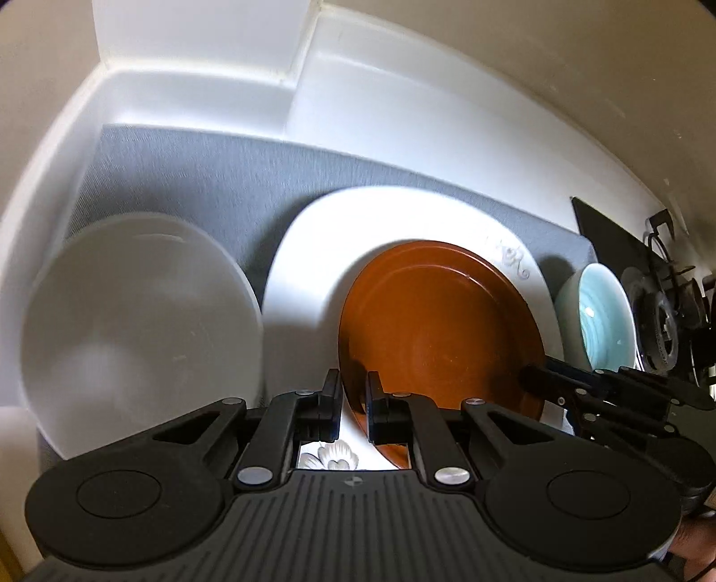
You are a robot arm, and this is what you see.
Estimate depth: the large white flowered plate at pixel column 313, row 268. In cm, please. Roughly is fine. Somewhere near 17 cm.
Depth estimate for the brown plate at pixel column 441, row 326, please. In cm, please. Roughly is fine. The brown plate at pixel column 441, row 326 sits about 19 cm away.
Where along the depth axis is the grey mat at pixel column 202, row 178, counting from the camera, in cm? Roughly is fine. Looks like 20 cm.
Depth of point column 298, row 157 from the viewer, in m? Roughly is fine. Close to 0.23 m.
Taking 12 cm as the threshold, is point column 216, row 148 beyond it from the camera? Yes.
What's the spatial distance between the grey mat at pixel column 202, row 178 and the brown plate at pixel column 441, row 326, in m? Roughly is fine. About 0.18 m.
